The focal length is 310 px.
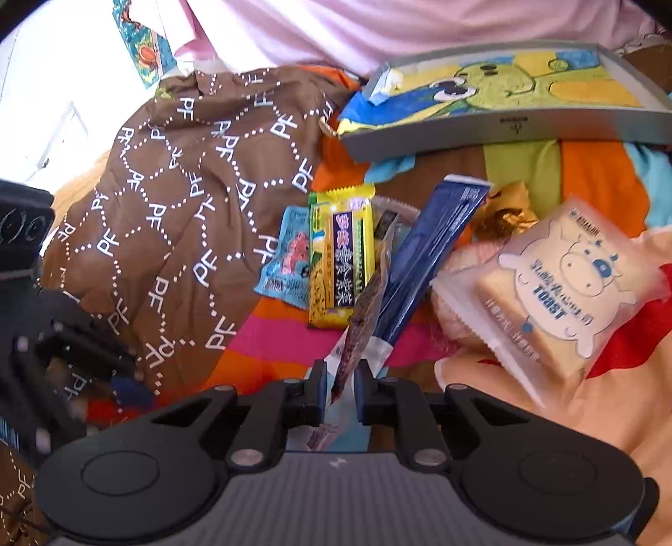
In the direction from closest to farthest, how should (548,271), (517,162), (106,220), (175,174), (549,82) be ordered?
(548,271) < (517,162) < (549,82) < (106,220) < (175,174)

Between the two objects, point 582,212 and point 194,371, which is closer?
point 582,212

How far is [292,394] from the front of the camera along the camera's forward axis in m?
0.096

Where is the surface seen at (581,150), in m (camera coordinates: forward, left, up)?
(0.182, -0.204, 0.118)

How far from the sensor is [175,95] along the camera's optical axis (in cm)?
38.6

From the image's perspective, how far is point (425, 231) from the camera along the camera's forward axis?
205 mm

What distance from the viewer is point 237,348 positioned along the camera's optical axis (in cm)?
23.9

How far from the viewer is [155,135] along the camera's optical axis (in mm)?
358

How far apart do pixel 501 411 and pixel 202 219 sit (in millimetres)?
305

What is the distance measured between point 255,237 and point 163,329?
5.12 inches

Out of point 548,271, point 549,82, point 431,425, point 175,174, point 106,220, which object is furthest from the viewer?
point 175,174

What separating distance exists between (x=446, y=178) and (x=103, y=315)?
0.339 m

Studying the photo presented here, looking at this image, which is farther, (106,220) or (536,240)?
(106,220)

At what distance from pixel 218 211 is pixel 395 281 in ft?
0.679

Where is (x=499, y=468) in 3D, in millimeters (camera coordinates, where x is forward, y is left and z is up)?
(45, -30, -33)

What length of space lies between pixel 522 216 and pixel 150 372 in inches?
12.53

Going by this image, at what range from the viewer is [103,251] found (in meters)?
0.300

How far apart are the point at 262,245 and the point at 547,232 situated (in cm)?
25.1

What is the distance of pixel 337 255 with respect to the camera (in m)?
0.229

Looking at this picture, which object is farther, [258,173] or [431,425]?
[258,173]

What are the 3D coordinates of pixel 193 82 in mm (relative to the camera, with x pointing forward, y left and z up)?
(395, 245, 351)

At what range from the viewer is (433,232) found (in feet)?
0.660

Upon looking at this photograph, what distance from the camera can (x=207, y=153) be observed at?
1.035 feet
